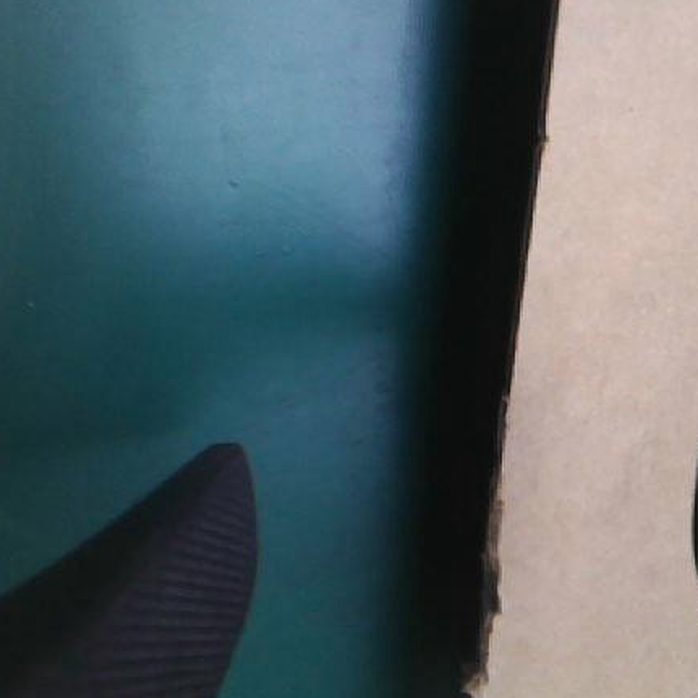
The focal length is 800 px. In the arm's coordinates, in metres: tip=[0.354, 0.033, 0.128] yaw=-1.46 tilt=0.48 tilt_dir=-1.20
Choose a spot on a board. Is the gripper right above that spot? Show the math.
Board: pixel (687, 263)
Going straight down, the gripper lands at: (372, 397)
Gap right in the image ~ 0.072 m
Gap up in the image ~ 0.020 m
Image right, in the arm's axes = (cos(yaw), sin(yaw)) = (cos(-1.46), sin(-1.46)) = (0.111, -0.994)
Image up, in the arm's axes = (-sin(yaw), cos(yaw)) = (0.994, 0.111)
Move = gap right * image right + gap up * image up = 0.072 * (0.111, -0.994) + 0.020 * (0.994, 0.111) = (0.028, -0.069) m
New position = tip + move = (0.354, 0.033) + (0.028, -0.069) = (0.382, -0.036) m
Distance to move = sqrt(0.028**2 + (-0.069)**2) = 0.074 m
Lined up (within 0.02 m)? 0.074 >= 0.02, so no
